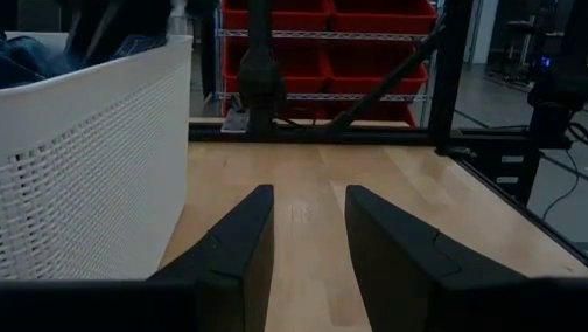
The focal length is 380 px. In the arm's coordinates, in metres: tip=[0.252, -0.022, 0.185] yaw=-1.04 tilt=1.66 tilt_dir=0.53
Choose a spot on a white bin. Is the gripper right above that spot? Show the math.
White bin: pixel (46, 161)
Where the gripper would land: below the picture
Gap right in the picture ≈ -0.109 m
Gap up in the picture ≈ 0.049 m
Picture right, in the arm's axes = (cos(yaw), sin(yaw)) = (cos(-1.04), sin(-1.04)) = (0.506, -0.862)
Picture up, in the arm's axes = (-sin(yaw), cos(yaw)) = (0.862, 0.506)
Move = gap right × picture right + gap up × picture up = -0.109 × (0.506, -0.862) + 0.049 × (0.862, 0.506) = (-0.013, 0.119) m
Target = tip + move = (0.252, -0.022) + (-0.013, 0.119) = (0.239, 0.097) m
Distance to move = √((-0.013)² + 0.119²) = 0.120 m
Lined up (within 0.02 m)? 0.120 ≥ 0.02, so no
